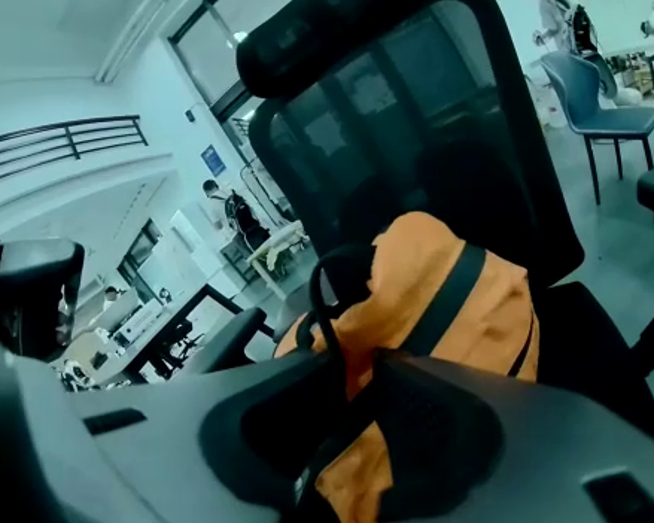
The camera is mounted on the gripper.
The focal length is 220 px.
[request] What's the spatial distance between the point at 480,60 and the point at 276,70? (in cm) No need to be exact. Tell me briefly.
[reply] distance from the point at 480,60 to the point at 276,70 is roughly 35 cm
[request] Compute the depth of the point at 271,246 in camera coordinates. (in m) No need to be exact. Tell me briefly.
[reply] The z-distance from the camera to the point at 271,246 is 1.05 m.
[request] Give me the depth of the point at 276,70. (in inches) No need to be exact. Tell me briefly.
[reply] The camera sees the point at 276,70 at a depth of 13 in.
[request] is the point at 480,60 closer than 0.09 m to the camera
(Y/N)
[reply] N
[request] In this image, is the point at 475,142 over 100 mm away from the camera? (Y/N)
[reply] Y
